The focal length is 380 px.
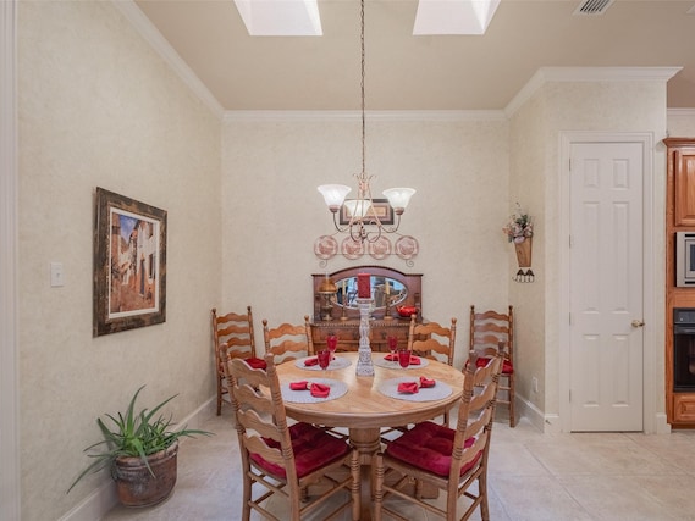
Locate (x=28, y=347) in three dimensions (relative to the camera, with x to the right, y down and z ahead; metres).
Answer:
(-1.39, 0.38, 1.71)

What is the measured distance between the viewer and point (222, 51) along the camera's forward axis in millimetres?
2868

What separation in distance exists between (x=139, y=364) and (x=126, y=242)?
0.80 metres

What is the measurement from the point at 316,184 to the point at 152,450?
272 cm

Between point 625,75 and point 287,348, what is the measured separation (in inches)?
139

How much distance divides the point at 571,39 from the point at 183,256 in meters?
3.37

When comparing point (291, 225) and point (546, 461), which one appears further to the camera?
point (291, 225)

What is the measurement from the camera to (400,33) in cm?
260

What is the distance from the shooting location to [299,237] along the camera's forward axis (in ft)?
13.0

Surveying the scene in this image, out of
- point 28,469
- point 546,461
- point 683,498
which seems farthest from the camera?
point 546,461

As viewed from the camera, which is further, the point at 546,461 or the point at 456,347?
the point at 456,347

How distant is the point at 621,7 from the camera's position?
7.53 feet

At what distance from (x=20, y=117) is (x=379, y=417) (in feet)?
6.69

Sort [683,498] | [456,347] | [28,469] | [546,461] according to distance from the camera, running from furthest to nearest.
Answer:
[456,347] > [546,461] > [683,498] > [28,469]

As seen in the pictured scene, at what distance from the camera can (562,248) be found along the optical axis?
10.0ft

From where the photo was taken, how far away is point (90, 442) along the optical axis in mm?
2083

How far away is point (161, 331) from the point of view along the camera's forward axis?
2792 mm

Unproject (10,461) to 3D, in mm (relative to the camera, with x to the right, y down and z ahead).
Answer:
(-1391, 834, 1624)

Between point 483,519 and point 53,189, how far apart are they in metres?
2.65

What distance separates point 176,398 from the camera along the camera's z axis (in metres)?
3.00

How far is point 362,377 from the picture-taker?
7.32 ft

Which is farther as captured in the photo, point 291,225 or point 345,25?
point 291,225

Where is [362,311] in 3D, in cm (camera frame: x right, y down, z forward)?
(9, 31, 229)
